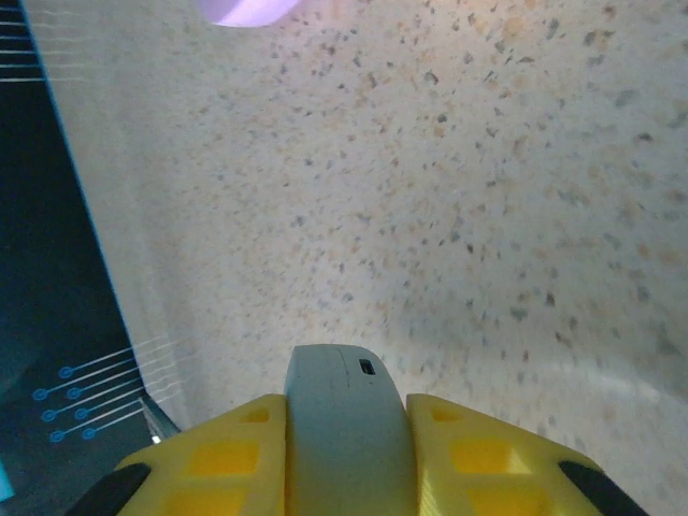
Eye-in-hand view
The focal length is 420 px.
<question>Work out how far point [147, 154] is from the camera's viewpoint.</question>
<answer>Depth: 30.8cm.</answer>
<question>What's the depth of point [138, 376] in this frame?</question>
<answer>Approximately 71.4cm.</answer>
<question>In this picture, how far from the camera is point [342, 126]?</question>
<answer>Somewhere near 14.0cm.</answer>
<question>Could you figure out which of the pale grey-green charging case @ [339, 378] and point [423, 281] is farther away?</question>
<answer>point [423, 281]</answer>
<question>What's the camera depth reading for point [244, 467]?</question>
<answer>It's roughly 6.7cm from the lens.</answer>
